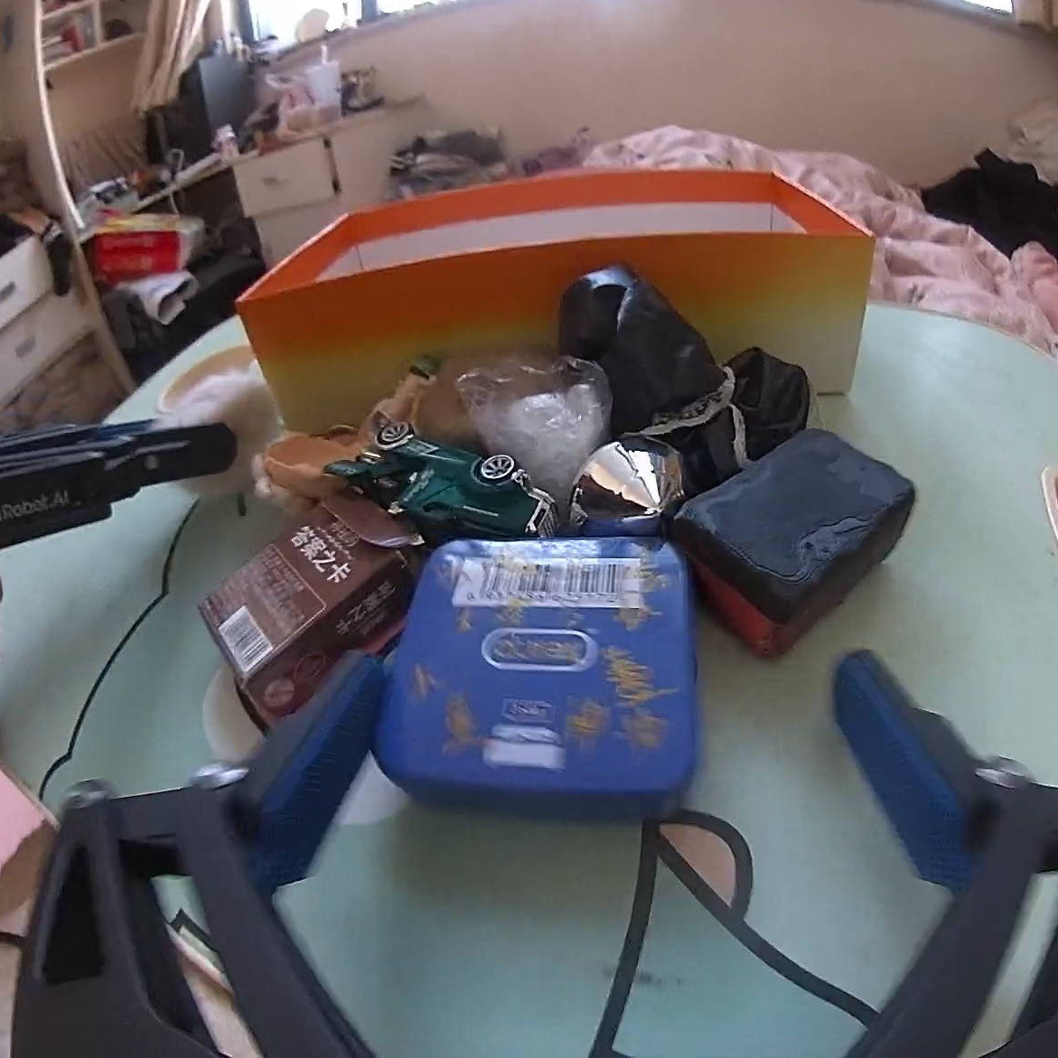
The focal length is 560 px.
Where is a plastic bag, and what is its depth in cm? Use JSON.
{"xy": [537, 411], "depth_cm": 14.6}
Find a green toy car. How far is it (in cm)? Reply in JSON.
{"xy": [452, 492], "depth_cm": 14.0}
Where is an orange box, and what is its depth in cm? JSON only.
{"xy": [753, 257], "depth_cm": 16.5}
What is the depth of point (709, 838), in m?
0.096
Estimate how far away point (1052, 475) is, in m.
0.164
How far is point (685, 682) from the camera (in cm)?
10.1
